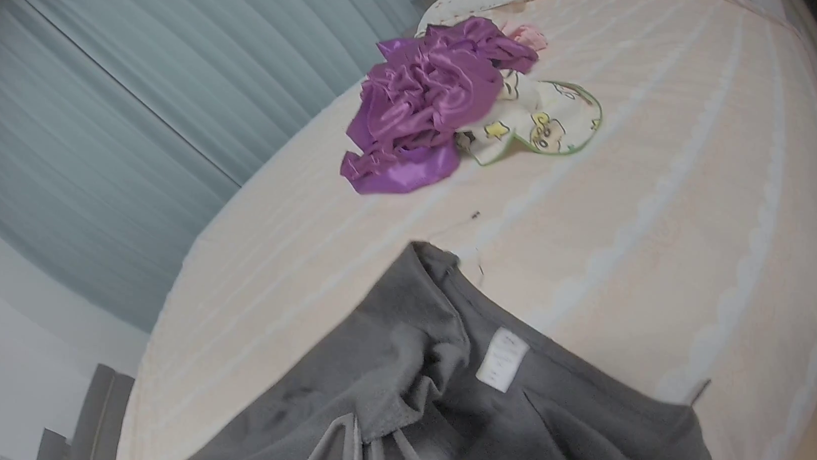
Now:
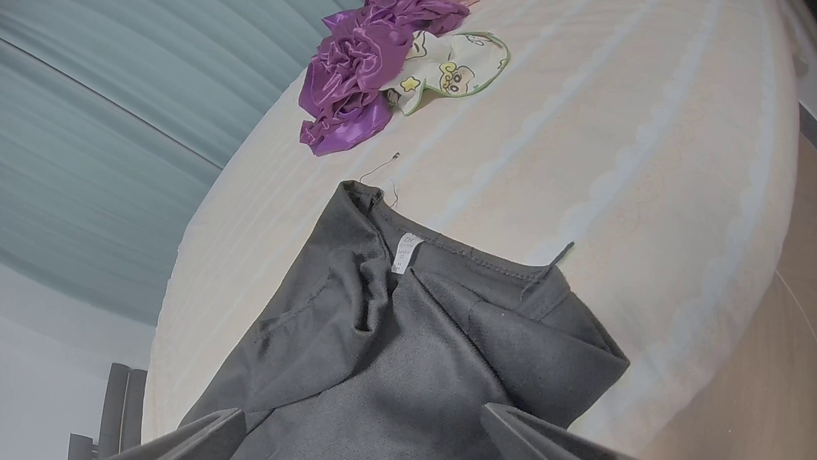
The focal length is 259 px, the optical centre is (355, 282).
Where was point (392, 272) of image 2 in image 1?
[482, 380]
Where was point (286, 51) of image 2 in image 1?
[321, 77]
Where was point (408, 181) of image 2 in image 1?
[496, 253]
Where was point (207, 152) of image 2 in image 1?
[229, 166]
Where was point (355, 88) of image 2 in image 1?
[428, 124]
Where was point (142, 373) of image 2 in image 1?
[128, 379]
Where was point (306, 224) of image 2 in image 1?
[345, 278]
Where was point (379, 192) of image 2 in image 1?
[456, 260]
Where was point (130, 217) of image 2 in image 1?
[140, 219]
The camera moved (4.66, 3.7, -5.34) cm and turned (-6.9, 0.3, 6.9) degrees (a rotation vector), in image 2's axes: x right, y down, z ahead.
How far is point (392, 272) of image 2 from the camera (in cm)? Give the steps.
Same point in image 1: (482, 380)
Lens distortion: too large to triangulate
Estimated depth: about 18.2 cm
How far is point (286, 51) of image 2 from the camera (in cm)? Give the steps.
Same point in image 1: (321, 77)
Lens distortion: too large to triangulate
Estimated depth: about 111.4 cm
